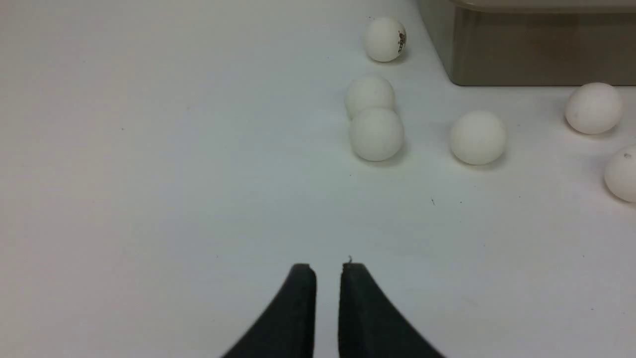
Input: How much is the width of the ball at 478,131? Roughly is fine.
Output: 4 centimetres
Input: From the camera, how far is the ball at 478,131? Roughly is fine.
Output: 32 centimetres
